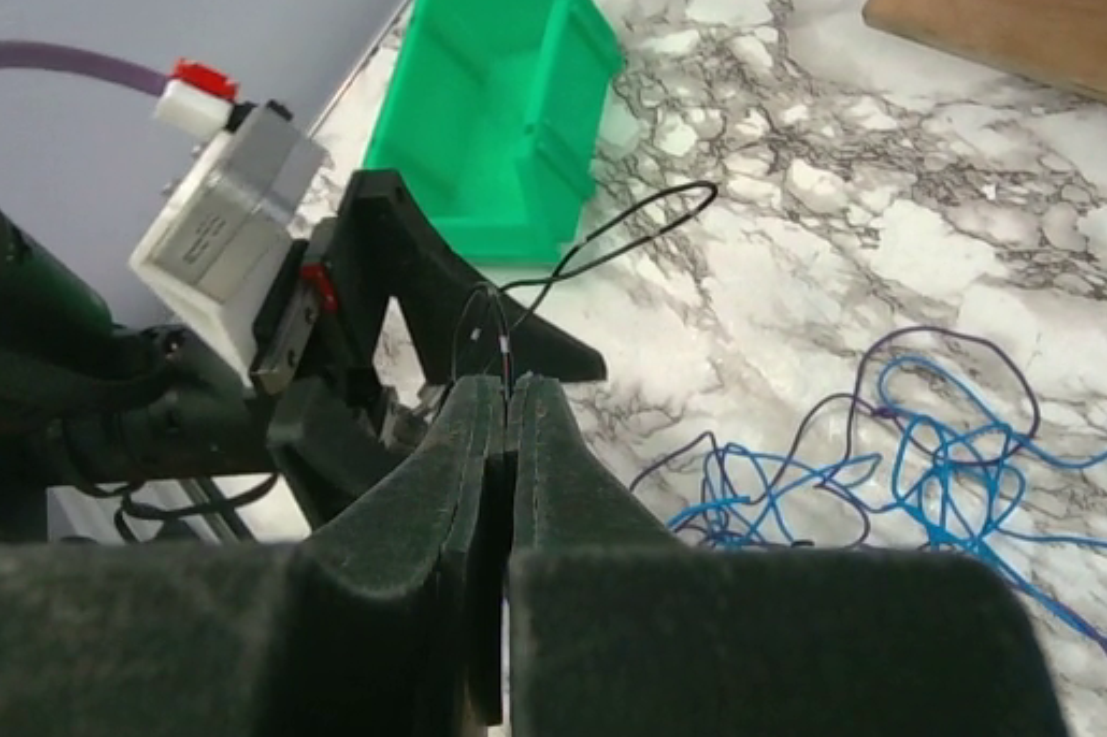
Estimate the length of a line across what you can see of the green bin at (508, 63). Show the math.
Physical span: about 13.3 cm
Edge pixels: (395, 62), (598, 128)
Apparent span = sqrt((598 - 395)^2 + (128 - 62)^2) = 213 px
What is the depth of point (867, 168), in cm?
43.7
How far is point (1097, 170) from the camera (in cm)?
38.3
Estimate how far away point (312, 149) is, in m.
0.246
